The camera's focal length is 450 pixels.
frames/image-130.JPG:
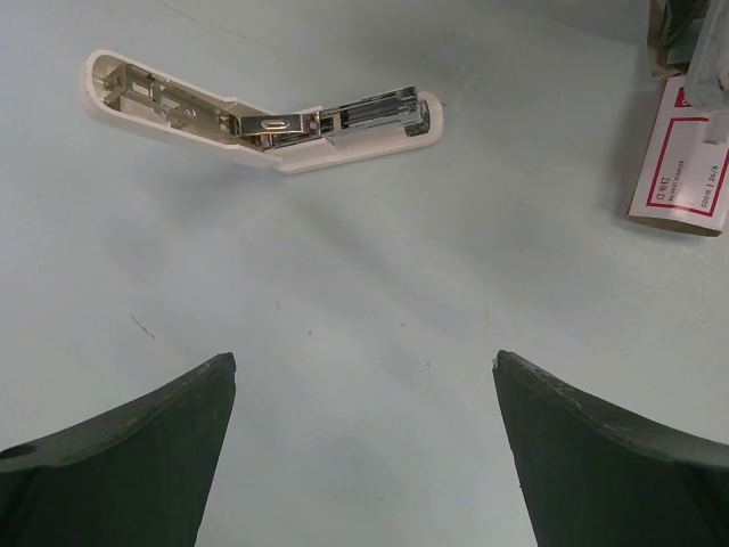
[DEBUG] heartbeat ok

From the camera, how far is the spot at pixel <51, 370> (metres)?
0.320 meters
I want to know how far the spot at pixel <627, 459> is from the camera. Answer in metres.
0.074 meters
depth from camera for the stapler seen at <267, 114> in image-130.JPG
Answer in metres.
0.242 meters
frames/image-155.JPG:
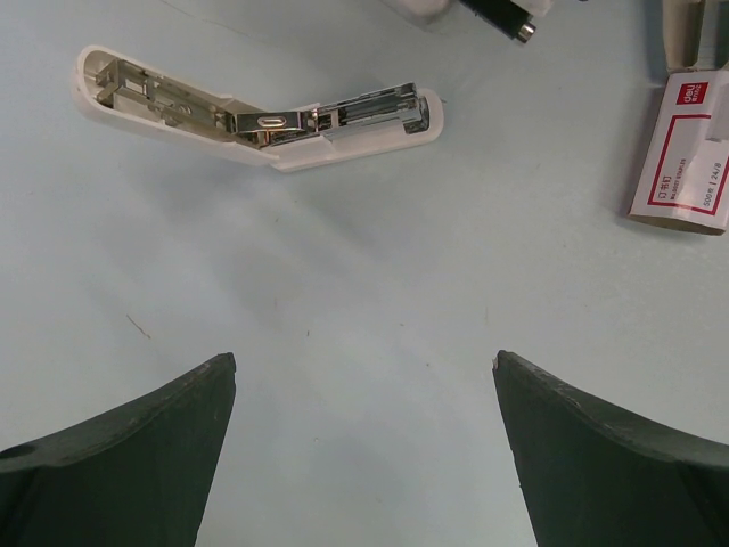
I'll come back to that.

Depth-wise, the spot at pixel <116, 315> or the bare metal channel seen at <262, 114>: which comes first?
the bare metal channel seen at <262, 114>
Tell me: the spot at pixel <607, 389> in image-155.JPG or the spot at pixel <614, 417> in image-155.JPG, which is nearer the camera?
the spot at pixel <614, 417> in image-155.JPG
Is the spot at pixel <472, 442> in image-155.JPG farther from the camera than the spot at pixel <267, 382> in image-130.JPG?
nope
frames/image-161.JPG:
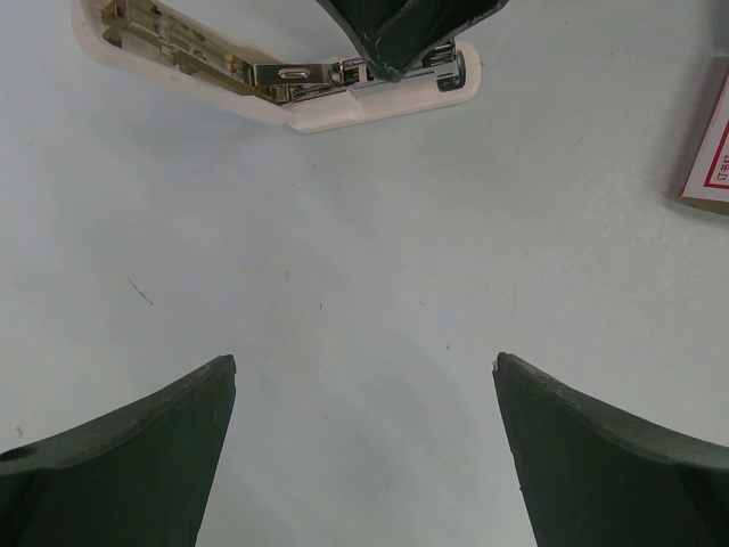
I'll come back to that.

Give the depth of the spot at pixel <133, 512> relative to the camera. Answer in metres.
0.084 meters
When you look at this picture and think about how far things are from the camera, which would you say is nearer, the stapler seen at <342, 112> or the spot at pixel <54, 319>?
the stapler seen at <342, 112>
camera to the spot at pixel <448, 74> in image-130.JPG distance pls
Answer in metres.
0.252 meters
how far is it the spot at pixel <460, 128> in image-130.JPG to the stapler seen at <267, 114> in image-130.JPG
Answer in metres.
0.107 meters
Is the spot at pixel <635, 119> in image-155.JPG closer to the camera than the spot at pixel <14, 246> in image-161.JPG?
yep
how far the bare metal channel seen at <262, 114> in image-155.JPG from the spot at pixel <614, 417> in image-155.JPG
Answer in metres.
0.211 meters
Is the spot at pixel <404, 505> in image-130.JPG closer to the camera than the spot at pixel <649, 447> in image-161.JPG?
nope
